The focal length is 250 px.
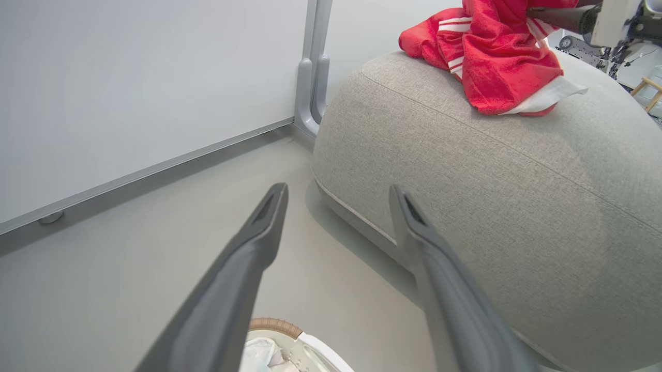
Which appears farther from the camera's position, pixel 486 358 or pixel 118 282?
pixel 118 282

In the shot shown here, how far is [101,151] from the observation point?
39.8cm

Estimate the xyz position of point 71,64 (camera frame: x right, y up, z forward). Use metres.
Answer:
(-0.342, 0.148, 0.311)

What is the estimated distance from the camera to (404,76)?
0.358 metres

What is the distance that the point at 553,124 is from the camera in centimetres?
29.9

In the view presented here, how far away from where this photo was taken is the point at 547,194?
0.880 feet

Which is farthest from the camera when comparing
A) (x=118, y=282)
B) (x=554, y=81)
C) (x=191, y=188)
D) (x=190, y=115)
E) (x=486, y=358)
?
(x=191, y=188)

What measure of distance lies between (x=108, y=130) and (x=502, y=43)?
0.581 metres

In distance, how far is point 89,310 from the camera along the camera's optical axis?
0.351 metres

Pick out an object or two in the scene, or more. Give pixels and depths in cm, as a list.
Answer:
- seat (491, 196): 29.2 cm
- baseboard (154, 170): 48.9 cm
- grey post (310, 67): 63.2 cm
- clothing (496, 57): 30.1 cm

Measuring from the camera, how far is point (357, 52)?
767 millimetres

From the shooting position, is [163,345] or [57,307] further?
[57,307]

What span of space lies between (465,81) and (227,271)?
1.160 ft

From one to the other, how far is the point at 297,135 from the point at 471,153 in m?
0.554

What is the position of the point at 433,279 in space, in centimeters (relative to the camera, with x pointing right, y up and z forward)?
(2.8, -2.9, 6.9)

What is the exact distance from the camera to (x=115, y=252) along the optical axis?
0.419m

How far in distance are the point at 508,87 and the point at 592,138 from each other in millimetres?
124

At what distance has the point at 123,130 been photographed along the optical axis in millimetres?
406
